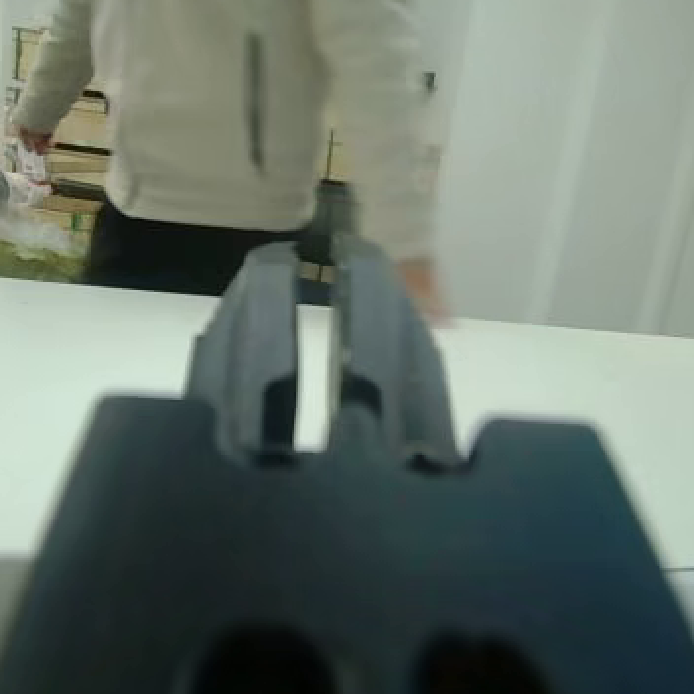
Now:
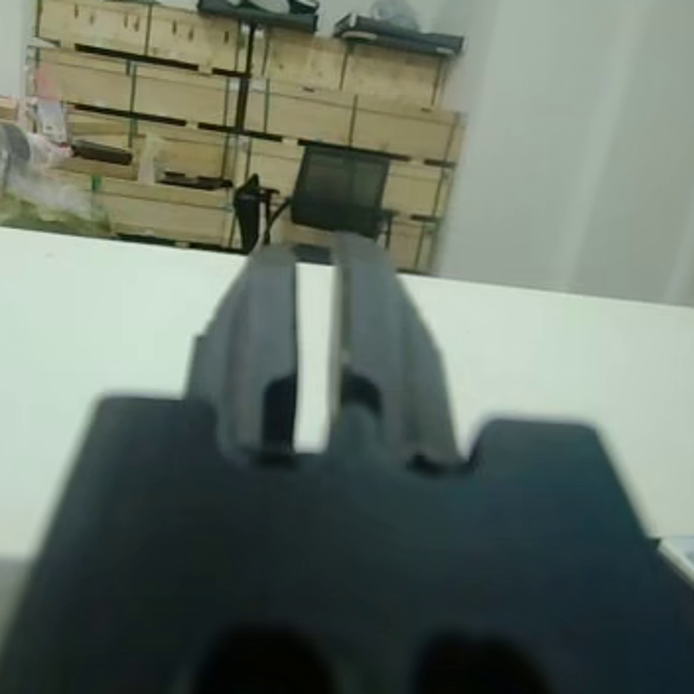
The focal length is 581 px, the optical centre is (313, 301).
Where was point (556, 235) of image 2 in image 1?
[532, 262]
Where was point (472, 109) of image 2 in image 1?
[446, 142]
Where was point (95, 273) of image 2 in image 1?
[71, 320]
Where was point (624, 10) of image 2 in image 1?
[587, 46]
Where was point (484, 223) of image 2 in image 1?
[461, 252]
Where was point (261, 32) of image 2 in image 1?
hidden
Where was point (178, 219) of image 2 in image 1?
hidden
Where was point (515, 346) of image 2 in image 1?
[480, 381]
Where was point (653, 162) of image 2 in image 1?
[622, 189]
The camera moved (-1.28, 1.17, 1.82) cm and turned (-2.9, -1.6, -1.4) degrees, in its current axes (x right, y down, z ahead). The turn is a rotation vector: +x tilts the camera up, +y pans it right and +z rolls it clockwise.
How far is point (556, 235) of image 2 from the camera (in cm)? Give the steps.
In image 1: (532, 262)
Lens distortion: small
Without the rotation = (532, 262) rotated by (2.9, 1.6, 1.4) degrees = (553, 237)
Shift in x = 553 - 556 = -3 px, too small to triangulate
Depth ≈ 318.2 cm
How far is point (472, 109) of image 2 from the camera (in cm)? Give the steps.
In image 1: (446, 142)
Lens distortion: small
Without the rotation = (446, 142) rotated by (2.9, 1.6, 1.4) degrees = (470, 112)
Shift in y = 112 - 109 = 3 px, too small to triangulate
Depth ≈ 302.0 cm
